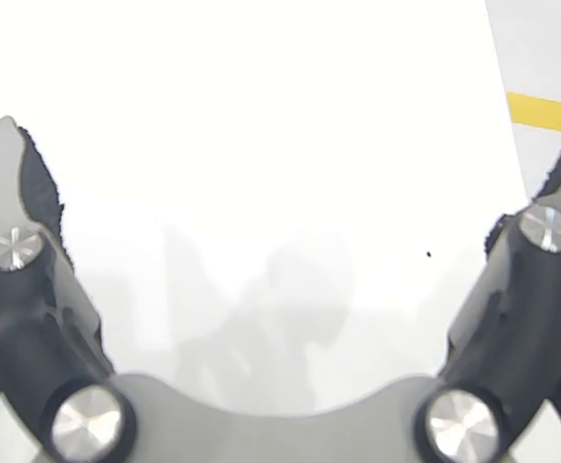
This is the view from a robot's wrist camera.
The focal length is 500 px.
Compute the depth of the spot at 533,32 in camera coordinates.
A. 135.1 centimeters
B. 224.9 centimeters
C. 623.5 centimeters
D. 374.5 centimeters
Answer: A. 135.1 centimeters
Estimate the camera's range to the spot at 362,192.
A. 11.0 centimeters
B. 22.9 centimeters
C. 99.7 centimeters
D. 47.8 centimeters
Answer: B. 22.9 centimeters
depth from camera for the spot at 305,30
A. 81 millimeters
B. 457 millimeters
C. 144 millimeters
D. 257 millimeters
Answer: D. 257 millimeters
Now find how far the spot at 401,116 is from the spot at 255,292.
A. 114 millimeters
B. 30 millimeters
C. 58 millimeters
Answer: A. 114 millimeters
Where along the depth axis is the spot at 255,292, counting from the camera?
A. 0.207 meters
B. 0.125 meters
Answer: A. 0.207 meters
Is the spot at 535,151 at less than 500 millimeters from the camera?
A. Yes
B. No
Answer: B. No
